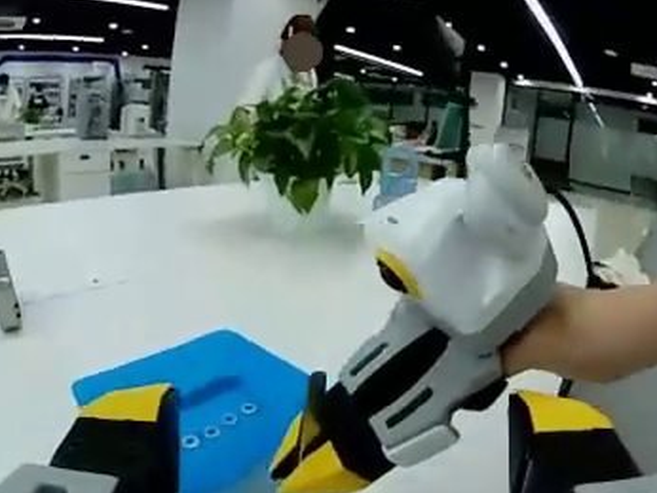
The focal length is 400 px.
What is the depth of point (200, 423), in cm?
28.2
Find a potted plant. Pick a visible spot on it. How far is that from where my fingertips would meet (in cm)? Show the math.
Where the fingertips would meet: at (362, 387), depth: about 11.6 cm
Potted plant: at (302, 139), depth: about 73.6 cm
Forward = object depth - fingertip depth = 73.6 - 11.6 = 62.0 cm
Right of the fingertips: about -9.3 cm
Down from the fingertips: about -17.2 cm
Straight-line distance = sqrt(forward^2 + right^2 + down^2) = sqrt(62.0^2 + (-9.3)^2 + (-17.2)^2) = 65.0 cm
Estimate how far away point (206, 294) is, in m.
0.528
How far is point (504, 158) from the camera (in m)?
0.148
